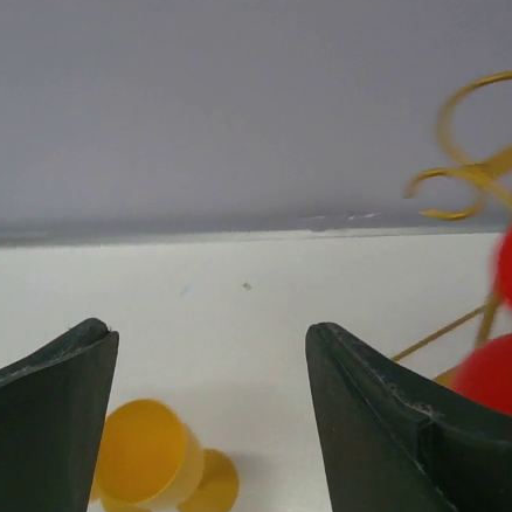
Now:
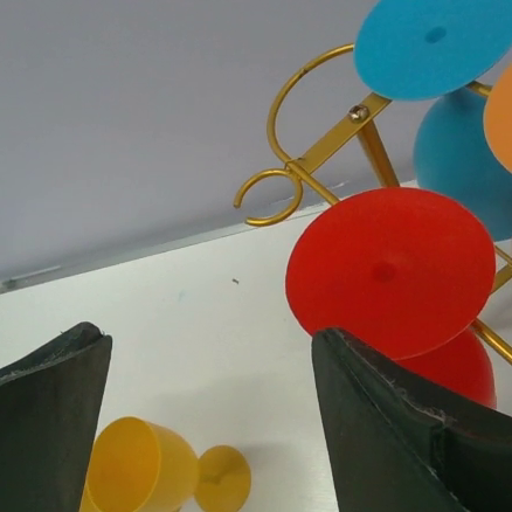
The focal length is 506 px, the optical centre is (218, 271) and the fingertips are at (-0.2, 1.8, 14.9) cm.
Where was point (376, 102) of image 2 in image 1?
out of view
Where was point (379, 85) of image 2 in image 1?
out of view
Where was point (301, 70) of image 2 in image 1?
[476, 82]
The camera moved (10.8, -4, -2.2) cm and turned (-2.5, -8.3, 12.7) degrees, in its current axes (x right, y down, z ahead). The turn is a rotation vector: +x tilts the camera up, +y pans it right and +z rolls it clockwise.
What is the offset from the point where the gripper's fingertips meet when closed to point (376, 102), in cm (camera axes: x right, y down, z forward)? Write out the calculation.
Match in image 1: out of view, so can't triangulate
Estimated depth: about 23.2 cm
Right of the camera = (x - centre x) * depth / focal length = (376 - 218) * 23.2 / 506 = 7.2 cm
Down from the camera = (y - centre y) * depth / focal length = (102 - 271) * 23.2 / 506 = -7.7 cm
From the fingertips = (right, down, depth) - fingertips = (7.2, -7.7, 23.2) - (-0.2, 1.8, 14.9) = (7.4, -9.5, 8.3) cm
Is that point where the fingertips would close? no
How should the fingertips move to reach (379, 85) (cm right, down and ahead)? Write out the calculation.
Match in image 1: out of view, so can't triangulate
Estimated depth: about 22.8 cm
Right of the camera = (x - centre x) * depth / focal length = (379 - 218) * 22.8 / 506 = 7.3 cm
Down from the camera = (y - centre y) * depth / focal length = (85 - 271) * 22.8 / 506 = -8.4 cm
From the fingertips = (right, down, depth) - fingertips = (7.3, -8.4, 22.8) - (-0.2, 1.8, 14.9) = (7.5, -10.2, 7.9) cm
Is that point where the fingertips would close? no
